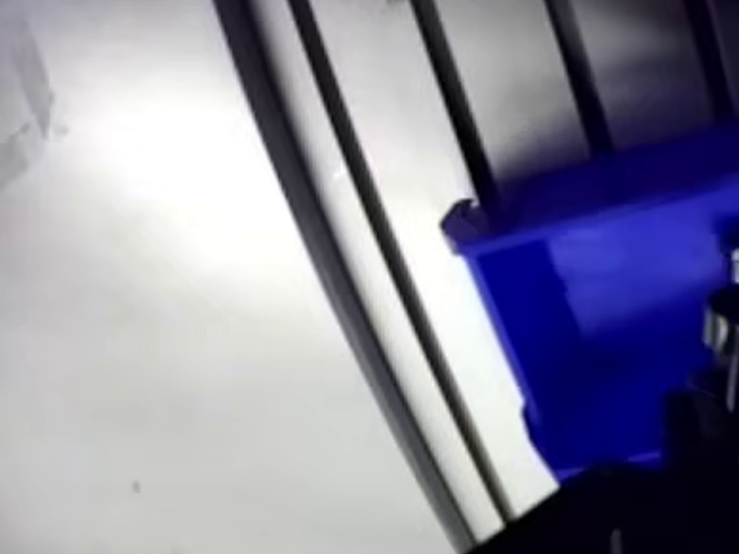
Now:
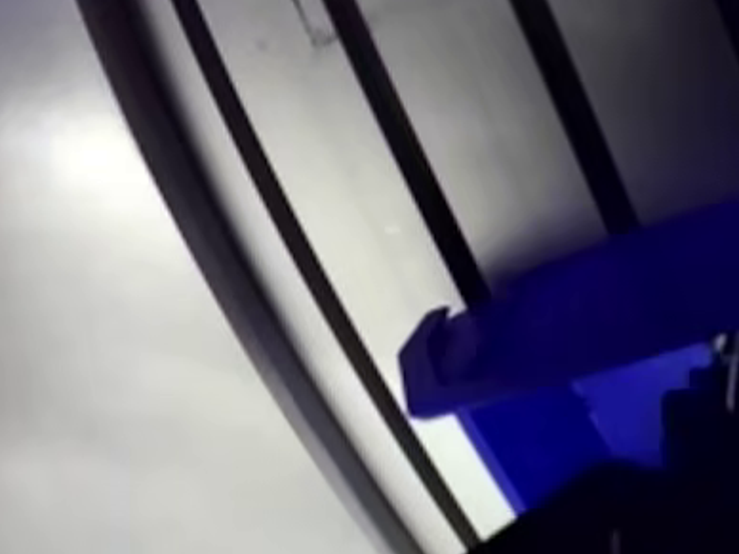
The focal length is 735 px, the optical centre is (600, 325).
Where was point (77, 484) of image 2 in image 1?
[102, 361]
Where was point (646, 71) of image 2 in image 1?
[630, 41]
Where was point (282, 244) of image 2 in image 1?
[337, 149]
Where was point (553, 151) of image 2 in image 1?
[558, 92]
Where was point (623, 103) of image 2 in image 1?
[611, 63]
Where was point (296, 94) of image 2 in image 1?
[368, 34]
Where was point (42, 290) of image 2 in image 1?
[110, 178]
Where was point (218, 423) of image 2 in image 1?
[258, 295]
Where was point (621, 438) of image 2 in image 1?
[587, 314]
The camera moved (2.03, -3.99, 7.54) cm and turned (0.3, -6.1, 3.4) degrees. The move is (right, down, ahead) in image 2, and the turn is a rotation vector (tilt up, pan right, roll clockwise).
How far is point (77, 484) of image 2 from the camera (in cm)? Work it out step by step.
Same point in image 1: (102, 361)
Lens distortion: too large to triangulate
Depth ≈ 27.7 cm
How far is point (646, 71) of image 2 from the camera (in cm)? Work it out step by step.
Same point in image 1: (630, 41)
Lens distortion: too large to triangulate
Depth ≈ 18.3 cm
